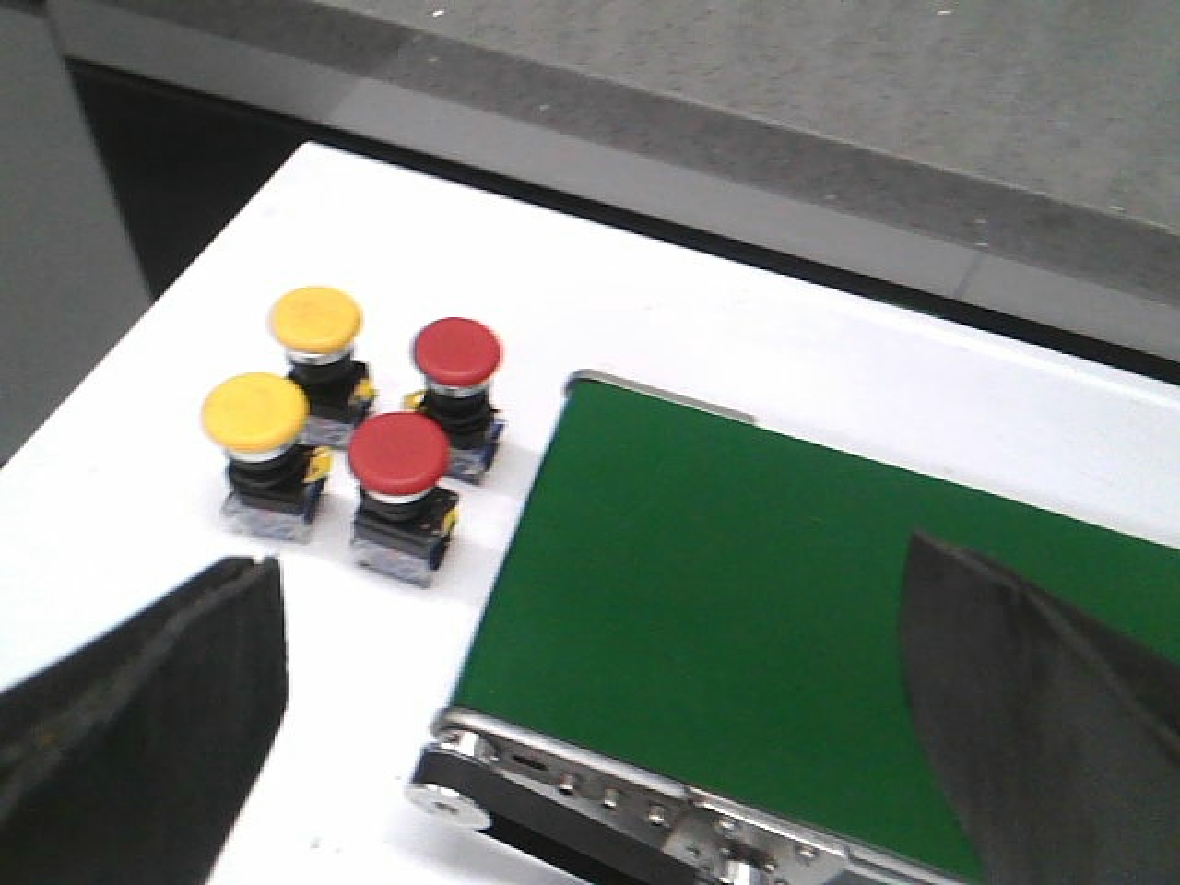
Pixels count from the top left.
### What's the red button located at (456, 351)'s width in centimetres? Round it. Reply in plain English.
About 4 centimeters.

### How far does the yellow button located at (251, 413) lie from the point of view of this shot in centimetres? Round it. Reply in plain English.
The depth is 34 centimeters.

